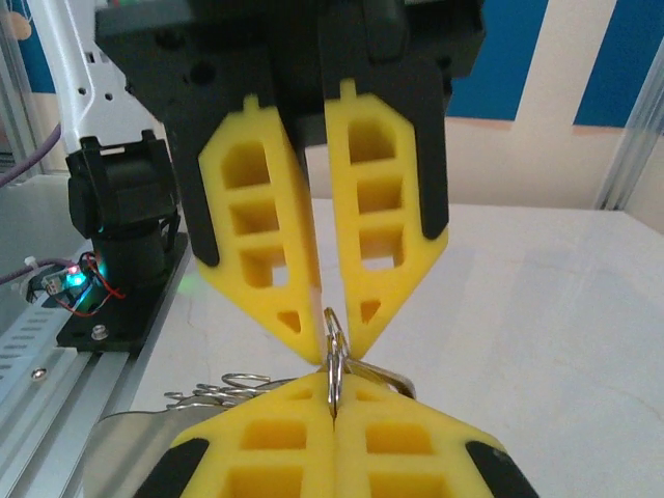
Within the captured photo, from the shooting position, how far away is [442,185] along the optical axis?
0.299 feet

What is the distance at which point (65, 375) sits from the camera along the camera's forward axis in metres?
0.31

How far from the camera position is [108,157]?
0.33 m

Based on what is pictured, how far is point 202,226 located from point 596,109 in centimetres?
79.5

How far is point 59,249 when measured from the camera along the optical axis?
0.47 metres

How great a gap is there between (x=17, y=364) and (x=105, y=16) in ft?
1.09

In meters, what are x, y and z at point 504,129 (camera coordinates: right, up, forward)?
(0.297, 0.204, 0.689)

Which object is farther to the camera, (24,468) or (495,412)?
(495,412)

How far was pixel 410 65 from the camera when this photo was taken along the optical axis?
0.09m

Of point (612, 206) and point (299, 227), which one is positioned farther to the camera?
point (612, 206)

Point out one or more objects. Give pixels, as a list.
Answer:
- keyring (332,361)

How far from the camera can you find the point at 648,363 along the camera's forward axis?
1.229ft

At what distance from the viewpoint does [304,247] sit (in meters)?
0.10

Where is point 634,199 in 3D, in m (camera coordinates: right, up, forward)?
(0.548, 0.089, 0.727)

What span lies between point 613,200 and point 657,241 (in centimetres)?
16.6

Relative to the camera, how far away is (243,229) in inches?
3.89

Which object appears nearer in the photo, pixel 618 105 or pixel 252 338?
pixel 252 338

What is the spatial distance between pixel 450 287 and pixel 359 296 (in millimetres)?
389
